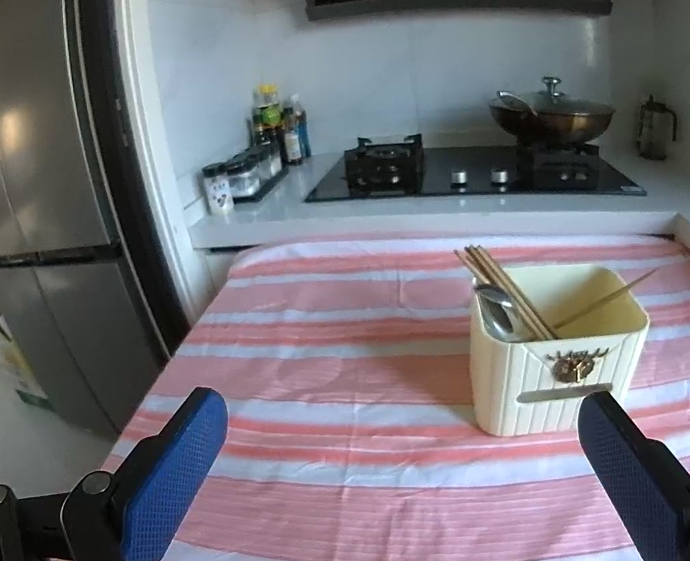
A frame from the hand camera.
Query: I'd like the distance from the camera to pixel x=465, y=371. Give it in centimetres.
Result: ~47.2 cm.
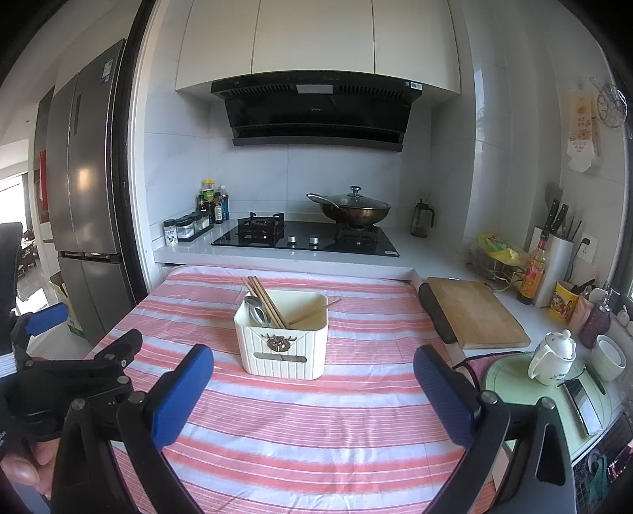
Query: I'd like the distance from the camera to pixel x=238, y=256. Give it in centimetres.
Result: ~83.9 cm.
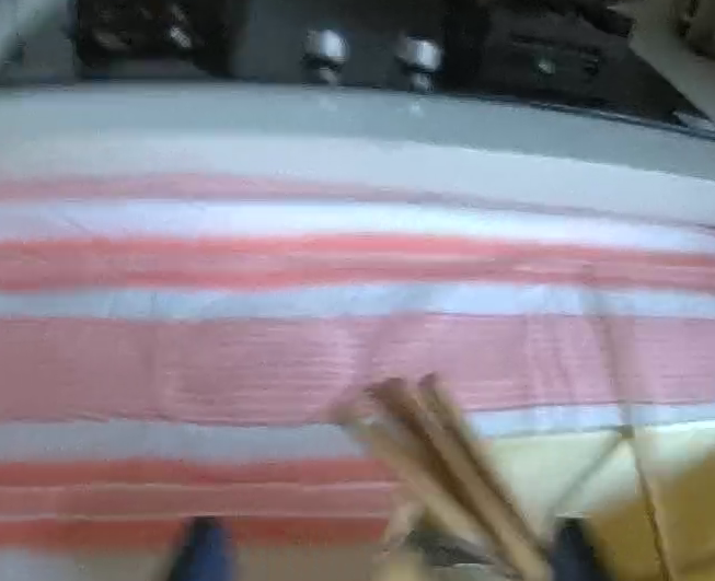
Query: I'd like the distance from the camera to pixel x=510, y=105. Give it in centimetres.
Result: ~59.7 cm.
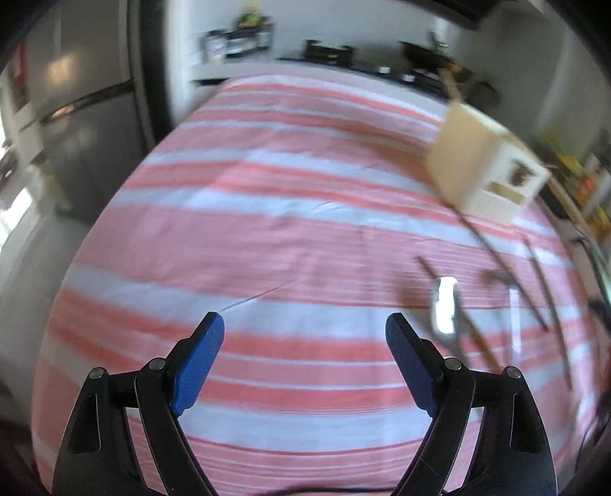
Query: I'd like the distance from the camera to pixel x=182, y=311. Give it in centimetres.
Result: ~15.2 cm.
